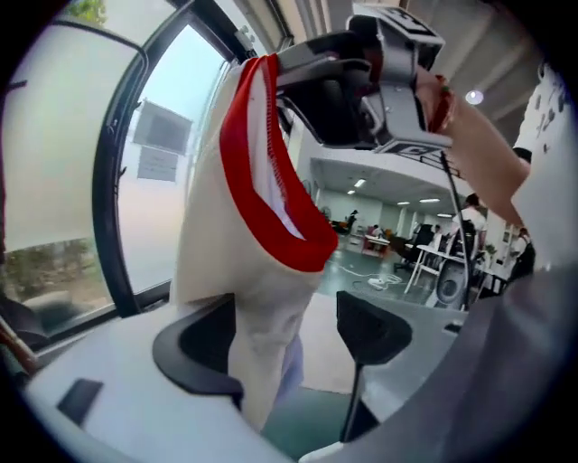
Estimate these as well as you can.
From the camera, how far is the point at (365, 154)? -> Approx. 3.19 meters
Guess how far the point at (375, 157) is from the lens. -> Approx. 3.12 meters
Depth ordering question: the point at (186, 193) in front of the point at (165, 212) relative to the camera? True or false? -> False
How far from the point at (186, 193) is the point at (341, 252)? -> Approx. 3.31 meters
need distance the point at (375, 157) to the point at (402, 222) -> Approx. 3.23 meters
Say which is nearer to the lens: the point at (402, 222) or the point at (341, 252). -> The point at (341, 252)
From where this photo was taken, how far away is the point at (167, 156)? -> Approx. 0.74 meters
